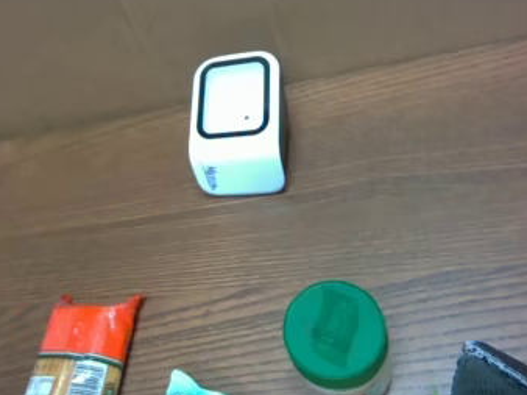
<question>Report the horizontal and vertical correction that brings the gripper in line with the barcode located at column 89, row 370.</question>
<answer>left: 3.8 inches, then down: 9.6 inches</answer>
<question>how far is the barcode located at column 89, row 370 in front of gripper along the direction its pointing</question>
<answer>9.6 inches</answer>
